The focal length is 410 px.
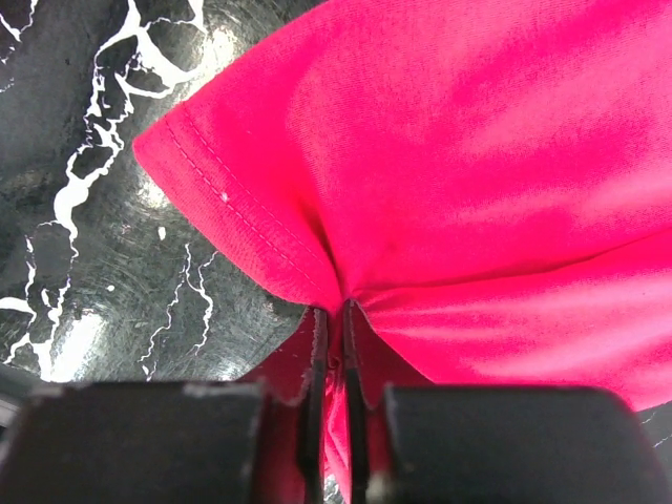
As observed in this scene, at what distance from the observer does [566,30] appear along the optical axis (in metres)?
0.115

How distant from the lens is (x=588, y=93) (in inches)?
4.78

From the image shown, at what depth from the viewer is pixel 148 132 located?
0.116 m

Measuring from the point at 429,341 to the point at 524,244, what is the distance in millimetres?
47

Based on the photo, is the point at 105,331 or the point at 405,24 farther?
the point at 105,331

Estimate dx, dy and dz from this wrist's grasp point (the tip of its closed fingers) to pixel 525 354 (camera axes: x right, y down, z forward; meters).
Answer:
(0.070, 0.017, 0.002)

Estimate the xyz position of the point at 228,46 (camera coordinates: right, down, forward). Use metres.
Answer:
(-0.033, -0.062, 0.121)

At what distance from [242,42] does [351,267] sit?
77 millimetres

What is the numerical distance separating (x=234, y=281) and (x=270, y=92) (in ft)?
0.217

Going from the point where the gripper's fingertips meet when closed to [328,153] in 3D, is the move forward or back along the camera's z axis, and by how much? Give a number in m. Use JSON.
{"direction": "back", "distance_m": 0.022}

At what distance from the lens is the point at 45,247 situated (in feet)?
0.464

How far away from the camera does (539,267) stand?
0.467 feet

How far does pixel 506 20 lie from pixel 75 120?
13.2cm

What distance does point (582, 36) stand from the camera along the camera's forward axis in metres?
0.116

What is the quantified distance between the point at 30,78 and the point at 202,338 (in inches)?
3.94

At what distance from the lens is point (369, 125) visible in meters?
0.125

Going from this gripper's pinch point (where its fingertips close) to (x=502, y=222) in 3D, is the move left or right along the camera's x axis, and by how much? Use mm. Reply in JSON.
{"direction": "right", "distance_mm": 55}

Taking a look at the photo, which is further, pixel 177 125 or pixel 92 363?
pixel 92 363

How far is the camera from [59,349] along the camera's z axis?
6.16 inches

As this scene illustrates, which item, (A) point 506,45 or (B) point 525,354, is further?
(B) point 525,354

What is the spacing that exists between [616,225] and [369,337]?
9.4 centimetres

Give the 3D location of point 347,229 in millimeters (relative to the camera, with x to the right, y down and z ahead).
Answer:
(2, -9, 135)

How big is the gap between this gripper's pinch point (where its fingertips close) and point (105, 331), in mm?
88

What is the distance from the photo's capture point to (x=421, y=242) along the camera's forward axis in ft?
0.447

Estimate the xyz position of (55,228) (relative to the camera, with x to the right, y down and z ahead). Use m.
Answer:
(-0.097, -0.010, 0.139)
